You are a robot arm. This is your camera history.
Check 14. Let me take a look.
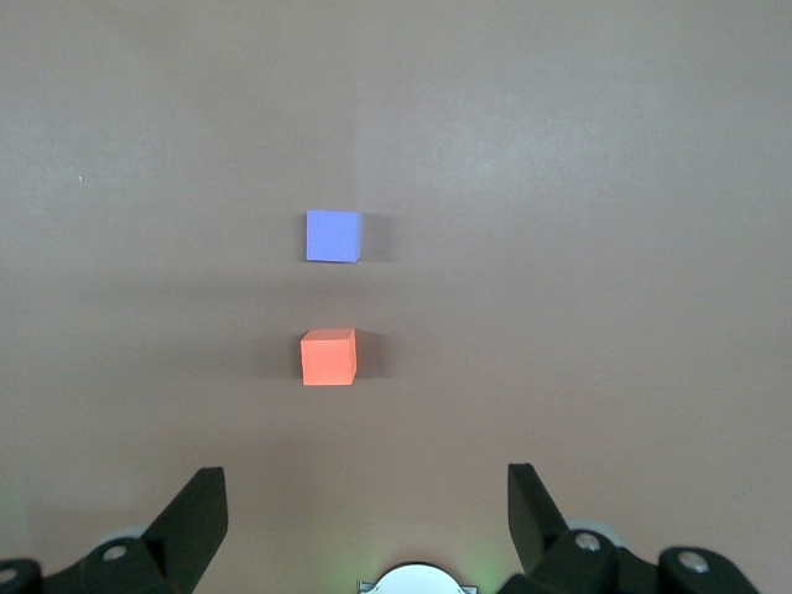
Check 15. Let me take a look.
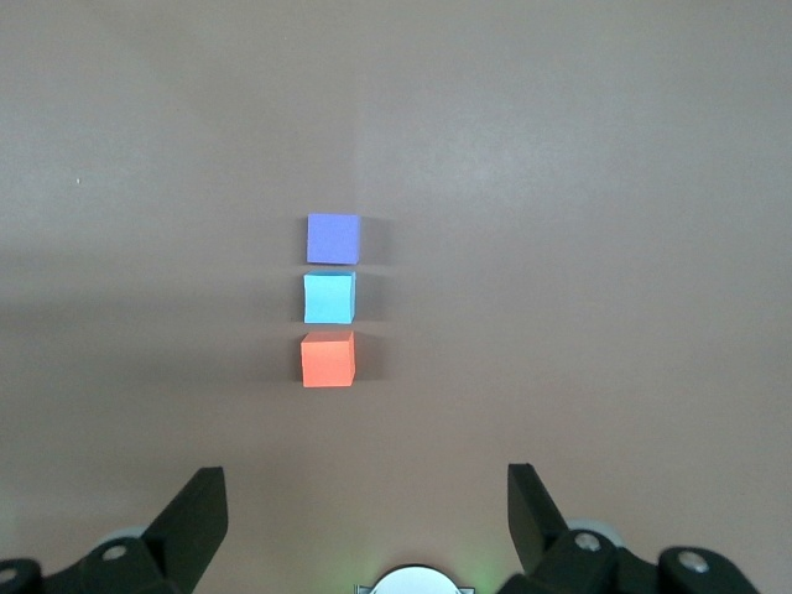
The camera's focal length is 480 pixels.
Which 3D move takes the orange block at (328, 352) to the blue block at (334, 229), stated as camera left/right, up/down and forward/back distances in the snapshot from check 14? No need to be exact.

12 mm to the right, then 151 mm up, then 32 mm back

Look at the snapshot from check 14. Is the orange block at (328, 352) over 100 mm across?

no

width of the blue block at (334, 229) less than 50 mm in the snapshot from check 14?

no

